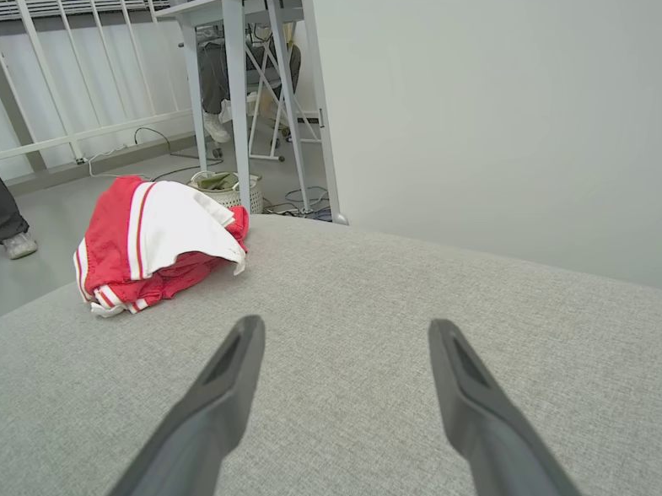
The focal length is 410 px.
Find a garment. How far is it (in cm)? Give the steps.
Pixel: (165, 234)
Opposite edges: (155, 302), (166, 182)
Span in the image = sqrt((166 - 155)^2 + (302 - 182)^2) = 121 px
Real span: about 11.5 cm
Distance from the camera = focal length * real span / span in the image = 410 * 11.5 / 121 = 39.0 cm
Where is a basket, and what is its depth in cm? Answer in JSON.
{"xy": [207, 175], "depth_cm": 166.3}
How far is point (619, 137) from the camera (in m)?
0.470
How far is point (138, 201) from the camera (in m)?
0.386
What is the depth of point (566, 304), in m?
0.318
